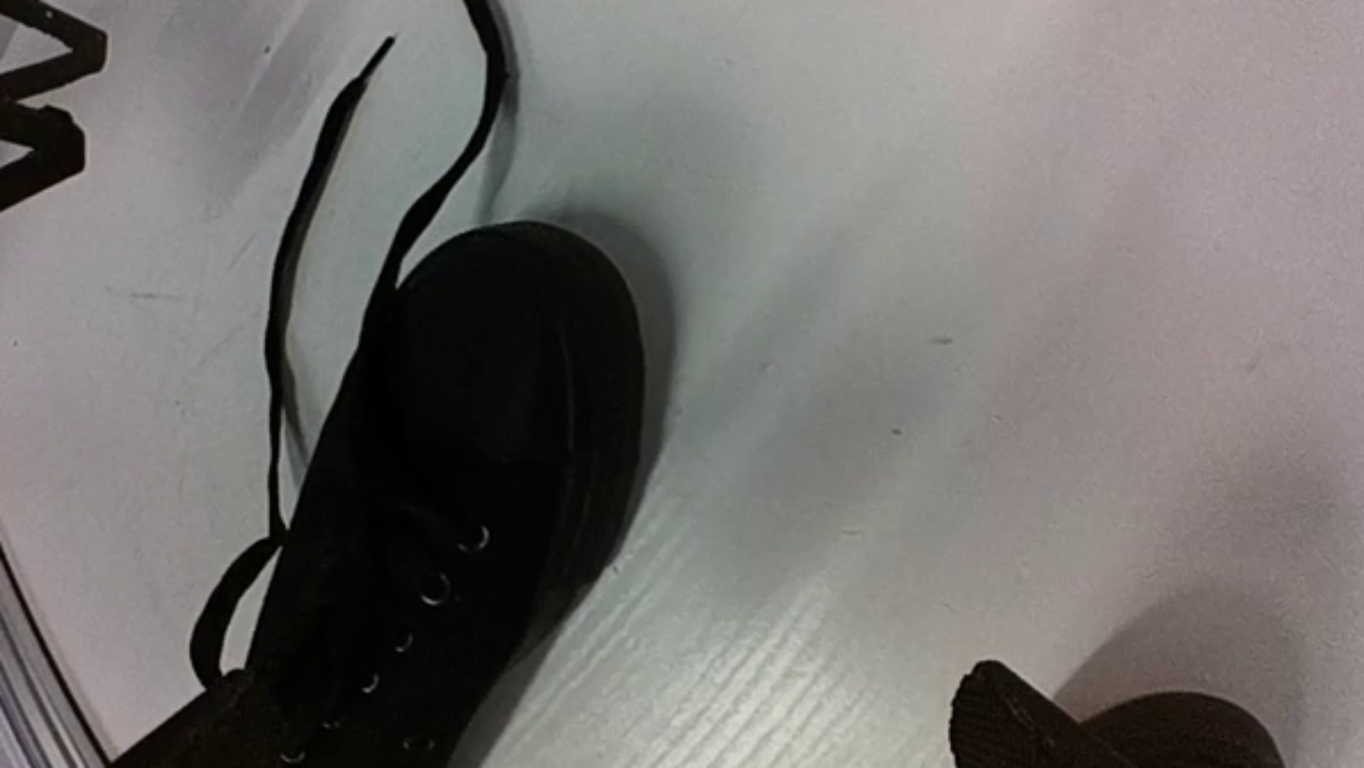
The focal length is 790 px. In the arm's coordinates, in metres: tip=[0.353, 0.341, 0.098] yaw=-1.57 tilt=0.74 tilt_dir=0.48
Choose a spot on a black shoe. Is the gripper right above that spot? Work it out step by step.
Black shoe: at (462, 504)
Where the gripper would land: (783, 593)
Offset right in the picture ≈ -0.066 m
Offset up in the picture ≈ 0.024 m
Picture right, in the arm's axes = (cos(yaw), sin(yaw)) = (cos(-1.57), sin(-1.57)) = (0.001, -1.000)
Picture up, in the arm's axes = (-sin(yaw), cos(yaw)) = (1.000, 0.001)
Move = offset right × picture right + offset up × picture up = -0.066 × (0.001, -1.000) + 0.024 × (1.000, 0.001) = (0.024, 0.066) m
New position = tip + move = (0.353, 0.341) + (0.024, 0.066) = (0.377, 0.407) m
Distance to move = √(0.024² + 0.066²) = 0.070 m
Lined up (within 0.02 m)? 0.070 ≥ 0.02, so no
